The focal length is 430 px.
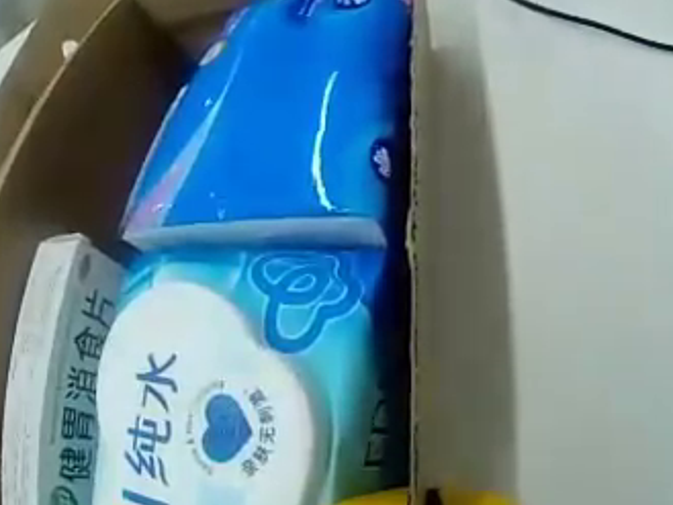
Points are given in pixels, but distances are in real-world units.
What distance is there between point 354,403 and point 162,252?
0.08 m

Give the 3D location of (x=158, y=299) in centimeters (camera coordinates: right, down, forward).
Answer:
(-5.2, 1.2, 11.7)

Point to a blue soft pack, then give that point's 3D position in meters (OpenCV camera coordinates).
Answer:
[291,111], at (-0.016, -0.045, 0.135)

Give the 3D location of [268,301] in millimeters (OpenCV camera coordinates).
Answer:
(-18, 13, 115)

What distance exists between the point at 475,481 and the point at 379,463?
0.05 m

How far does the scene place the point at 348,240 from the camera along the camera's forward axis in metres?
0.12

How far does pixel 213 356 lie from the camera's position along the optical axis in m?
0.10

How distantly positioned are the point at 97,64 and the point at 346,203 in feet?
0.50

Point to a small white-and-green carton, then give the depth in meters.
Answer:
(52, 395), 0.117 meters

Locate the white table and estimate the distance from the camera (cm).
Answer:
[659,315], 13.0 cm

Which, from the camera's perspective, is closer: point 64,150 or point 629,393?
point 629,393

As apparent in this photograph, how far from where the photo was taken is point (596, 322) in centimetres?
13.7

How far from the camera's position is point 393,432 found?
106mm

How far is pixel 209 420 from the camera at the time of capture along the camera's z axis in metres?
0.10

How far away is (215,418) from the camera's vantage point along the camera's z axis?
96 mm

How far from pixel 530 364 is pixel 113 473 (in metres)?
0.14

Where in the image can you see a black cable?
(596, 25)

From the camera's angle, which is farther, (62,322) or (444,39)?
(444,39)

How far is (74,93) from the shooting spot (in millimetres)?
160

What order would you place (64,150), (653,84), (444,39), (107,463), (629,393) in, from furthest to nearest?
(444,39)
(653,84)
(64,150)
(629,393)
(107,463)

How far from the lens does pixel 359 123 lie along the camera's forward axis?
127 mm
